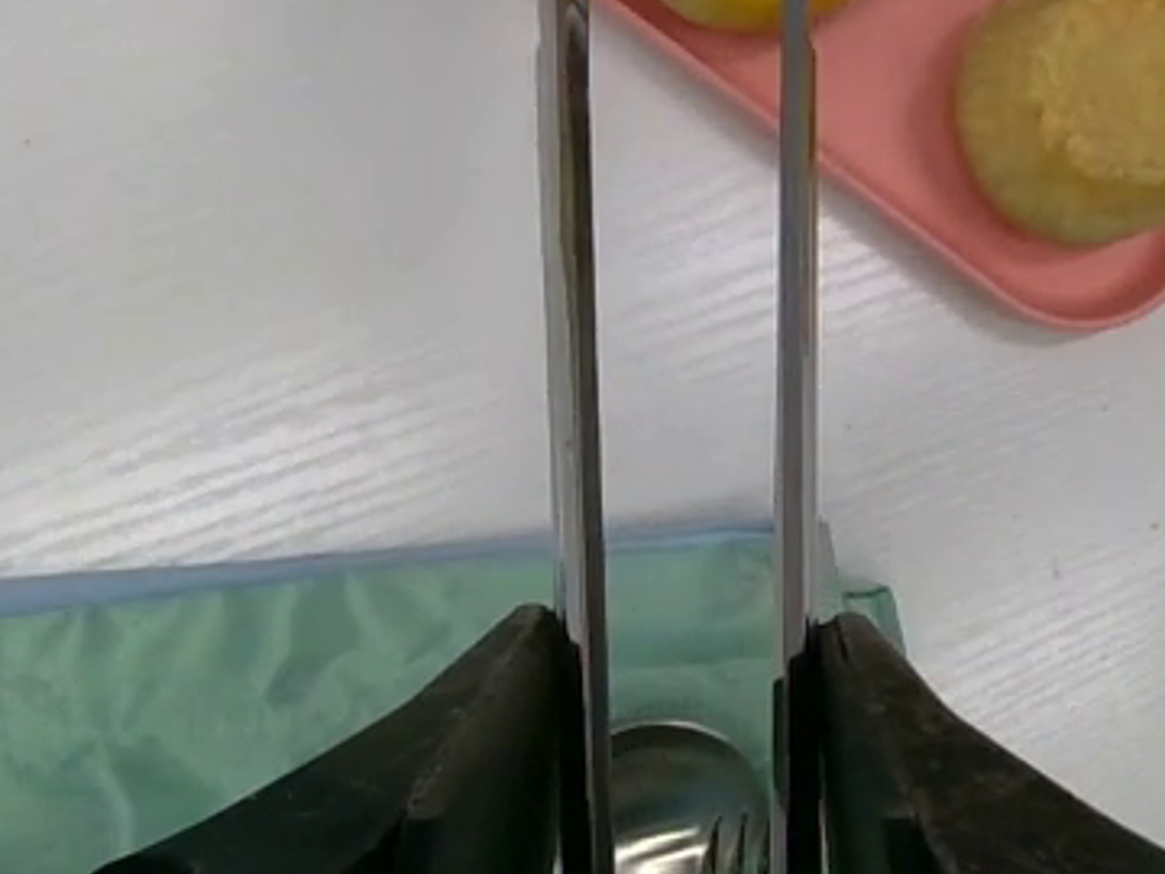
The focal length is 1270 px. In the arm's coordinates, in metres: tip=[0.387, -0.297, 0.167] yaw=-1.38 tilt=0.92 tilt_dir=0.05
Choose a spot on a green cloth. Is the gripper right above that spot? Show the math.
Green cloth: pixel (33, 746)
Spot straight below the gripper: (611, 567)
Gap right in the picture ≈ -0.121 m
Gap up in the picture ≈ -0.037 m
Picture right, in the arm's axes = (cos(yaw), sin(yaw)) = (cos(-1.38), sin(-1.38)) = (0.190, -0.982)
Picture up, in the arm's axes = (-sin(yaw), cos(yaw)) = (0.982, 0.190)
Move = gap right × picture right + gap up × picture up = -0.121 × (0.190, -0.982) + (-0.037) × (0.982, 0.190) = (-0.059, 0.112) m
Target = tip + move = (0.387, -0.297) + (-0.059, 0.112) = (0.328, -0.185) m
Distance to move = √((-0.059)² + 0.112²) = 0.127 m
Lined up (within 0.02 m)? 0.127 ≥ 0.02, so no
